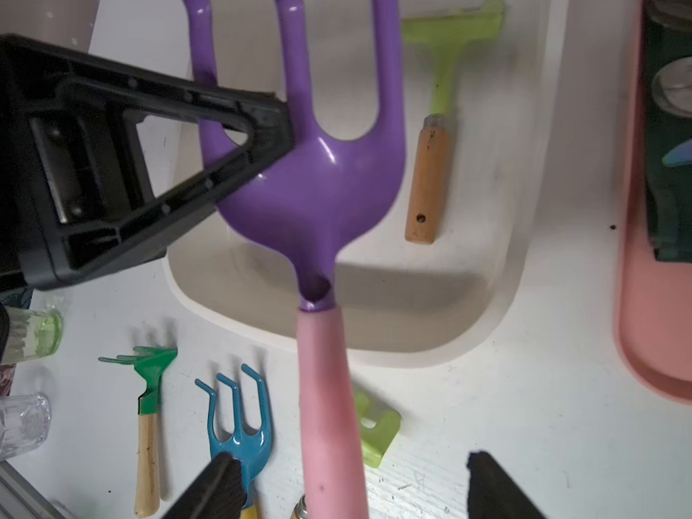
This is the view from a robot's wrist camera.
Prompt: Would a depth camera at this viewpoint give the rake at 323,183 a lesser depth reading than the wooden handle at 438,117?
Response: yes

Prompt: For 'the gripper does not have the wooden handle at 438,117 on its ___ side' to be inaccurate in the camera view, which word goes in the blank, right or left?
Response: right

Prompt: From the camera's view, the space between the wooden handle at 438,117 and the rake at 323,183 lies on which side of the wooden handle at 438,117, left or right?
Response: left

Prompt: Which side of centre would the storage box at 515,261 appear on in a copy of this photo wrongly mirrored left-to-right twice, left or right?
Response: right

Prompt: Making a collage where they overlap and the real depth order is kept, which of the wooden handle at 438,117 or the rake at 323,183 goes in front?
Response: the rake

